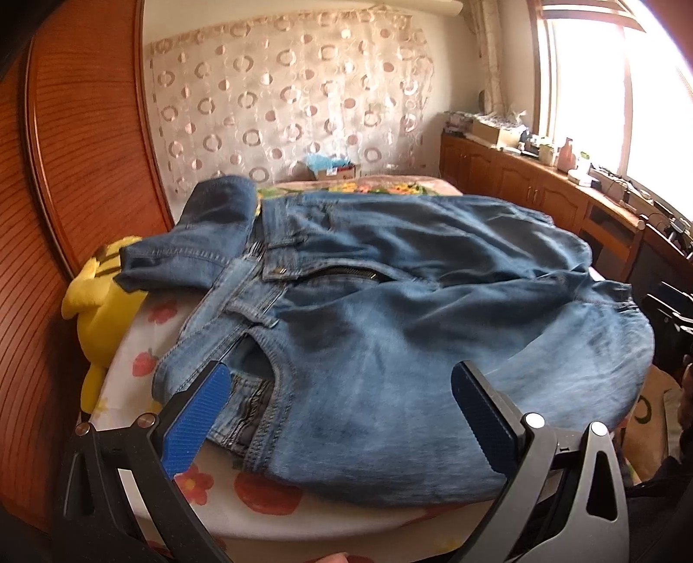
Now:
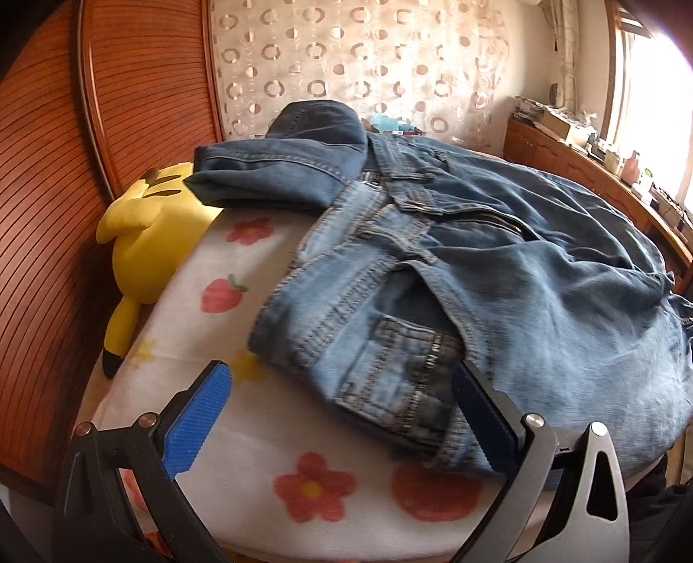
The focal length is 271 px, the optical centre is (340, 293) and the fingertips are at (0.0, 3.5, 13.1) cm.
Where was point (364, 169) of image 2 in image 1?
[251, 241]
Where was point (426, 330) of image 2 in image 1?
[257, 379]
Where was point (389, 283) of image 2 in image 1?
[239, 346]
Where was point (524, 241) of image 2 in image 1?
[374, 284]
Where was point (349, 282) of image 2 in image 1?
[209, 350]
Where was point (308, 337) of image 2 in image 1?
[178, 390]
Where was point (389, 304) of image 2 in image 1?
[237, 362]
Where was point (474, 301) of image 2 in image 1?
[297, 353]
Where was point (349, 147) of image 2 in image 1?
[234, 226]
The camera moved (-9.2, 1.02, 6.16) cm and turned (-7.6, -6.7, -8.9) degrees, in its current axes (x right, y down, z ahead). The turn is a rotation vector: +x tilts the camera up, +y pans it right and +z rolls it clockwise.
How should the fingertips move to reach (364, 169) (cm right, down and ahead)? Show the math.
Same point in image 1: (251, 241)
Lens distortion: too large to triangulate
Depth by eye ≈ 29.3 cm
Right of the camera ≈ 2.8 cm
Down from the camera ≈ -14.6 cm
From the fingertips = (right, down, depth) − fingertips = (2.8, -14.6, 29.3) − (0.0, 3.5, 13.1) = (2.8, -18.1, 16.2) cm
Would the fingertips close on that exact spot? no
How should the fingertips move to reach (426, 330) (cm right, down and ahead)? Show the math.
Same point in image 1: (257, 379)
Lens distortion: too large to triangulate
Depth by eye ≈ 13.8 cm
Right of the camera ≈ 4.6 cm
Down from the camera ≈ 1.9 cm
From the fingertips = (right, down, depth) − fingertips = (4.6, 1.9, 13.8) − (0.0, 3.5, 13.1) = (4.6, -1.6, 0.7) cm
Would the fingertips close on that exact spot? maybe
